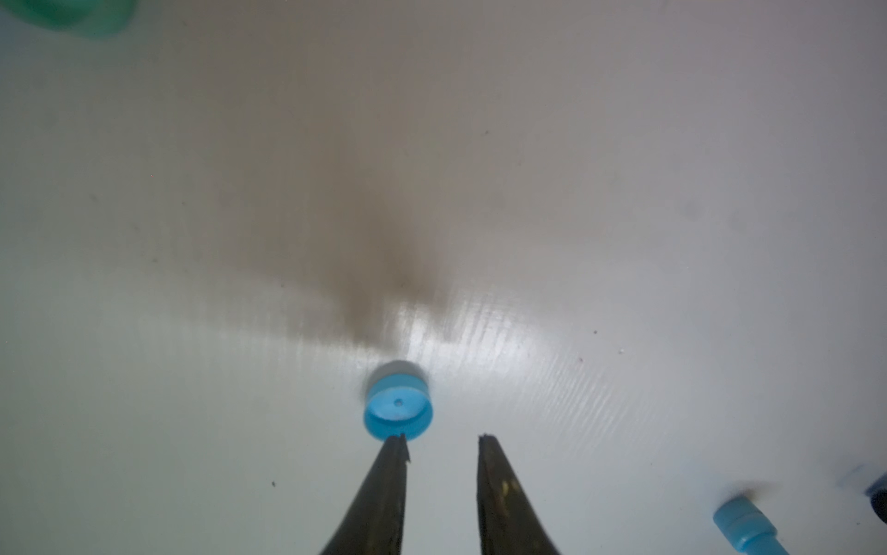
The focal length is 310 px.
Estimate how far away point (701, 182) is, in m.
0.104
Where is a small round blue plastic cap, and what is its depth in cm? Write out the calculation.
Pixel: (398, 413)
Edges: (366, 406), (431, 406)
Apparent size = 431 - 366 = 65 px
Actual size ≈ 2.5 cm
Depth = focal length × actual size / apparent size = 310 × 2.5 / 65 = 11.9 cm
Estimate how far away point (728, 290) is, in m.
0.124
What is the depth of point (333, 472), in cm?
13.2
